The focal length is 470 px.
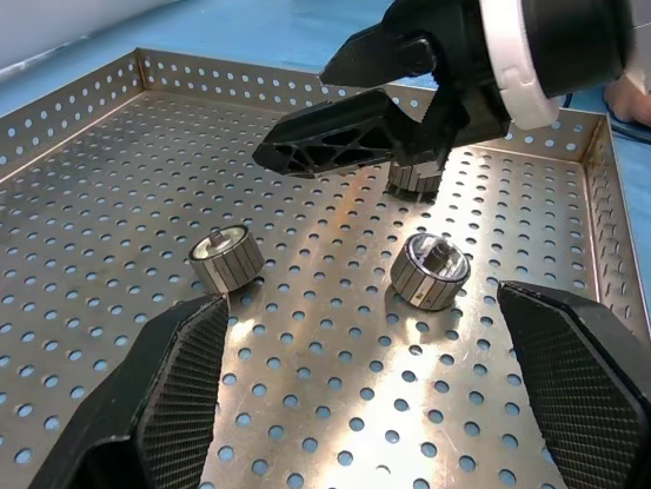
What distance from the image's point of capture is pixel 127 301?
24.7 centimetres

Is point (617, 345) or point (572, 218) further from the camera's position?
point (572, 218)

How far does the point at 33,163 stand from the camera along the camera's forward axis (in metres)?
0.35

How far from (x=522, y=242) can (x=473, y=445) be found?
0.14 m

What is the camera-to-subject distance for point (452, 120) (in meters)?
0.18

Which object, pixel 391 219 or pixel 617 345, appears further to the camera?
pixel 391 219

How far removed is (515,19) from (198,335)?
0.418 feet

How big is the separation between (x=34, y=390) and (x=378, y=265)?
7.11 inches

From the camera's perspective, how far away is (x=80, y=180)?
0.34m

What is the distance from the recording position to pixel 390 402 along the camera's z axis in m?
0.20

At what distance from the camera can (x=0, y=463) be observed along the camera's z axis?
182 mm

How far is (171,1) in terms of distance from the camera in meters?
0.68

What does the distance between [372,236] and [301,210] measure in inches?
2.03

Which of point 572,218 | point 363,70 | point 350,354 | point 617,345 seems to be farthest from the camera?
point 572,218

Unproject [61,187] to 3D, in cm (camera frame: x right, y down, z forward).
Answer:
(-18.9, -4.1, 32.6)

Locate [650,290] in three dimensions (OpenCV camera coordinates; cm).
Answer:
(17.6, 2.5, 25.1)

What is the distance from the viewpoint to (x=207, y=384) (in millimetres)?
88

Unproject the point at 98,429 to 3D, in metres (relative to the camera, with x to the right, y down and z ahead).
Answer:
(-0.030, 0.025, 0.061)

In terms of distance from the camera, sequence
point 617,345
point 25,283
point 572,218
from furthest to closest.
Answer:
1. point 572,218
2. point 25,283
3. point 617,345

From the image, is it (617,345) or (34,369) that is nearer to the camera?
(617,345)

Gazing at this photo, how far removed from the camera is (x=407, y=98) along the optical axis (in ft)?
1.24

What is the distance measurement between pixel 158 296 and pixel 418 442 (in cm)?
15.2

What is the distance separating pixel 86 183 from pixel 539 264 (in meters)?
0.31
